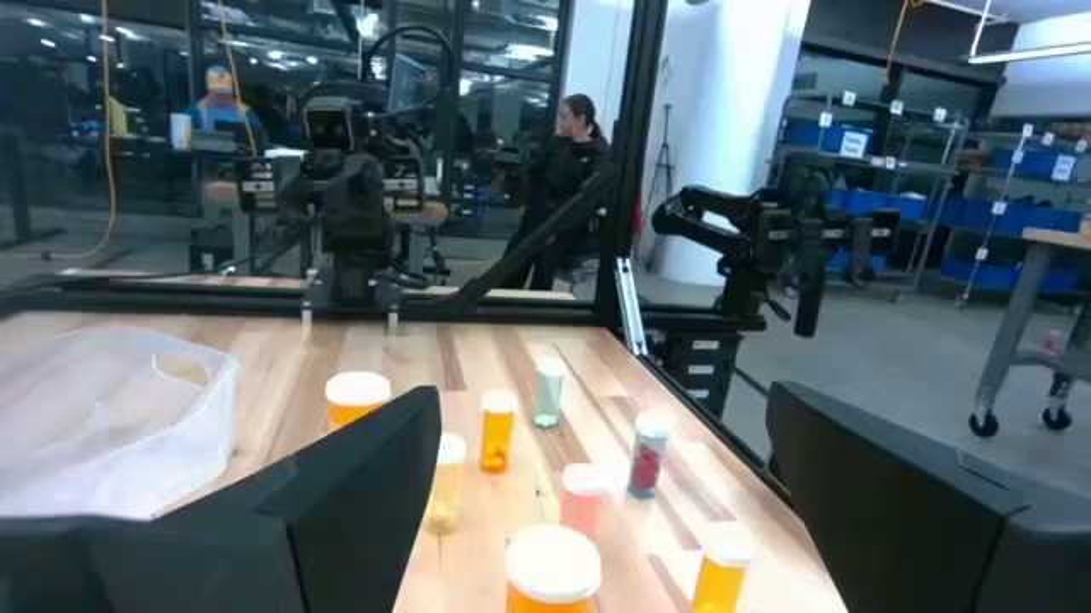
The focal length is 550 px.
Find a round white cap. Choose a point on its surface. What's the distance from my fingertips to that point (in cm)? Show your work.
Where the fingertips would meet: pixel (601, 408), depth ≈ 11.0 cm
Round white cap: pixel (728, 544), depth ≈ 29.3 cm
Ahead = object depth - fingertip depth = 29.3 - 11.0 = 18.3 cm
Right of the fingertips ≈ 8.5 cm
Down from the fingertips ≈ 10.5 cm
Distance = √(ahead² + right² + down²) = √(18.3² + 8.5² + 10.5²) = 22.7 cm
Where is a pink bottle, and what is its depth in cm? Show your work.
Position in the image: (582, 477)
Edge pixels: (561, 500), (602, 503)
Size in the image = √((602 - 561)² + (503 - 500)²) = 41 px
Physical size ≈ 2.5 cm
Depth = focal length × physical size / size in the image = 550 × 2.5 / 41 = 33.5 cm
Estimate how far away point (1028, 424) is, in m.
2.639
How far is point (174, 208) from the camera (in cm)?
360.0
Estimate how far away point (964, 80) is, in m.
4.451
